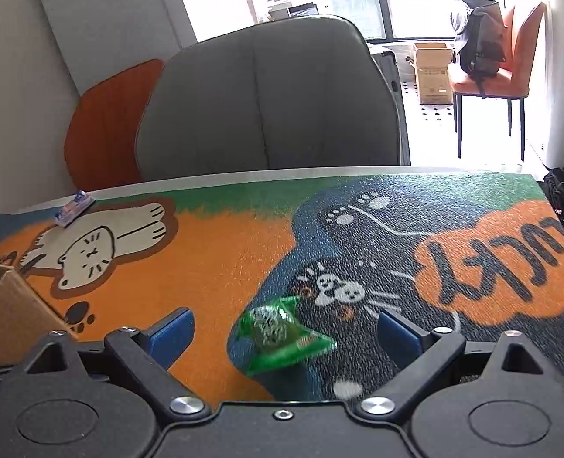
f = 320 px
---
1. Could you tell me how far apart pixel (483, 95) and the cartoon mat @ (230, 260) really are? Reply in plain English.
~58.8 inches
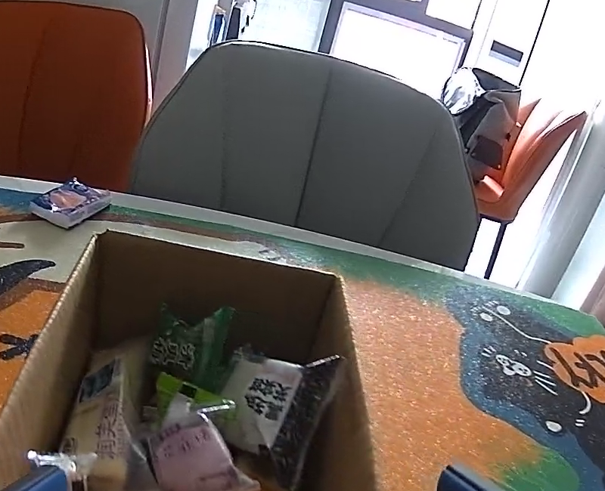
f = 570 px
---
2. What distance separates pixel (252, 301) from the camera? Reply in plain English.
13.5 inches, roughly.
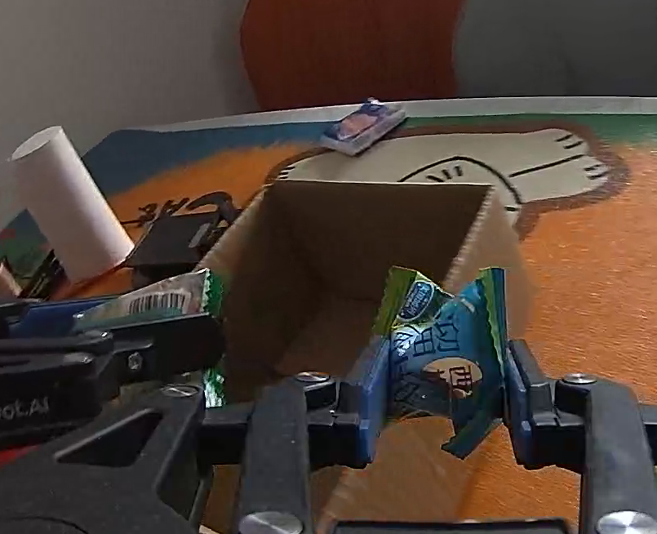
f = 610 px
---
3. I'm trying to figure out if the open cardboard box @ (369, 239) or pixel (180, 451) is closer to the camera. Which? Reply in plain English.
Pixel (180, 451), by the look of it.
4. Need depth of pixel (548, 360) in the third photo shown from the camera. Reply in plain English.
It's 12.5 inches away.
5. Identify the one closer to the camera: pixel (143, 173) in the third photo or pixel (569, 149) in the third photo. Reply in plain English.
Pixel (569, 149) in the third photo is the nearer one.
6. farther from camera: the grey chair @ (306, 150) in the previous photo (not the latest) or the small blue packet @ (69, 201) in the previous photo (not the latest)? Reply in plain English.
I think the grey chair.
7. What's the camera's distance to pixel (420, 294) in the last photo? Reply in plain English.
Its depth is about 5.6 inches.
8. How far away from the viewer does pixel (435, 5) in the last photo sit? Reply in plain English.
32.4 inches.
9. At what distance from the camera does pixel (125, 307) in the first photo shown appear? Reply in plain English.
10.6 inches, roughly.
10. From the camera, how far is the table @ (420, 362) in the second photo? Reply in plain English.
About 18.2 inches from the camera.
